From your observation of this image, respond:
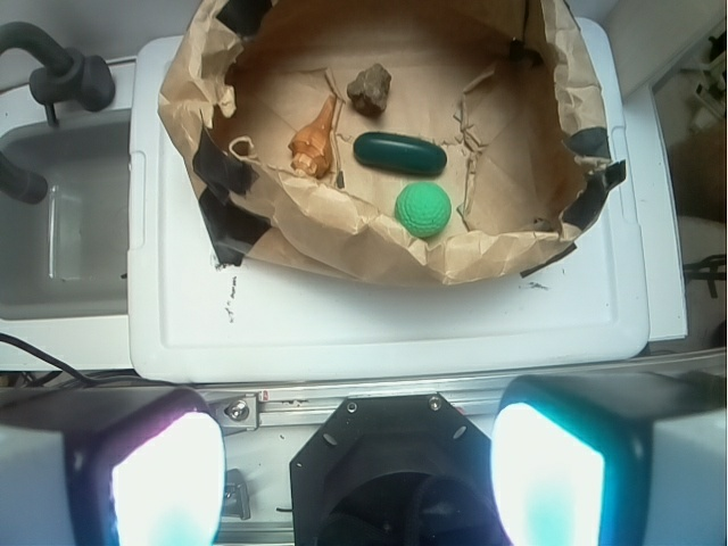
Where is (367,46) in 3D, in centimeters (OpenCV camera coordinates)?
(1.8, -18.6, 29.3)

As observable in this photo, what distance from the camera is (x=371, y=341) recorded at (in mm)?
299

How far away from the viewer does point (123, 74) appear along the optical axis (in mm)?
343

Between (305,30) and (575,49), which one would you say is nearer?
(575,49)

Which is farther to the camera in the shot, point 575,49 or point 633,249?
point 633,249

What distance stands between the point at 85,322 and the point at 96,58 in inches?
9.61

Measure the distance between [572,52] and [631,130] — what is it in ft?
0.555

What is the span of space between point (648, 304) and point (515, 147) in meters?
0.177

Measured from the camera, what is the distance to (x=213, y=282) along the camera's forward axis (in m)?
0.307

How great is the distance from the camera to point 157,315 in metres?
0.308

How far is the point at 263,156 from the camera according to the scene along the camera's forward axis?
0.966 feet

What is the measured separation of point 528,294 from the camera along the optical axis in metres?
0.299

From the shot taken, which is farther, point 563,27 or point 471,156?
point 471,156

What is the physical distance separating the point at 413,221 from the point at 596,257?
0.165 meters

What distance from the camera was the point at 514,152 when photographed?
0.284m

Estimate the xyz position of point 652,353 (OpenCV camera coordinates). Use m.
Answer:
(0.263, 0.064, 0.303)

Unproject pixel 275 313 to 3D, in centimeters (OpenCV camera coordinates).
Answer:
(-5.6, 2.8, 30.3)

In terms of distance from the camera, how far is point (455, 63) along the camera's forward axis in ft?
0.954

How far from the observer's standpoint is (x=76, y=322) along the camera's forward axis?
0.340m

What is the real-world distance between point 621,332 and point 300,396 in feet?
0.880

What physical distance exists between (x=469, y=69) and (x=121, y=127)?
32.4 cm
